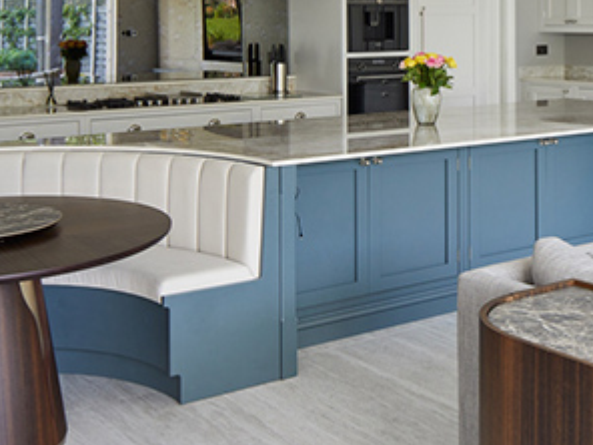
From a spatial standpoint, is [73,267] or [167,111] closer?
[73,267]

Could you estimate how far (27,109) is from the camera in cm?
677

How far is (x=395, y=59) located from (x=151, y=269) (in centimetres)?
406

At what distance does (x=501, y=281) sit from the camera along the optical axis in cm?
279

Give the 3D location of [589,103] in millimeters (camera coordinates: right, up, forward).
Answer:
(1813, 735, 6371)

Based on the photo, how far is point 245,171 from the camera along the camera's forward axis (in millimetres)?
3939

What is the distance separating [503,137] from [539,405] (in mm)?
2943

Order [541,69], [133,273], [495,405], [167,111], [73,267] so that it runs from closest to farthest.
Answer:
1. [495,405]
2. [73,267]
3. [133,273]
4. [167,111]
5. [541,69]

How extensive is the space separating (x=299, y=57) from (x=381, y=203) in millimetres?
3289

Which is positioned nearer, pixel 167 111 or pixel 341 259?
pixel 341 259

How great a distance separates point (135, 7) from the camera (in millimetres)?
7095

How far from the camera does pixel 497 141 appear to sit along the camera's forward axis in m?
4.90

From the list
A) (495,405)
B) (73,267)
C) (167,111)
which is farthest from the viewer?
(167,111)

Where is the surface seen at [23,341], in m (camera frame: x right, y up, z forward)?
(-0.83, -0.36, 3.32)

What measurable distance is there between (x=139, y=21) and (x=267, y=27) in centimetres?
101

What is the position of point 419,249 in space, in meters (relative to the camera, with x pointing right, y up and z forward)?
(0.57, -0.12, 4.81)

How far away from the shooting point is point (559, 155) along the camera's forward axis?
532 cm

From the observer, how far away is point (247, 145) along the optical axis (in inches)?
176

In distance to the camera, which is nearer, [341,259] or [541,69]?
[341,259]

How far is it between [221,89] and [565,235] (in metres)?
3.04

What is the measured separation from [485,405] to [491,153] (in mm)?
2904

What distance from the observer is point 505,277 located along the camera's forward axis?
2.85 m

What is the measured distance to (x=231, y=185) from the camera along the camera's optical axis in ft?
13.1
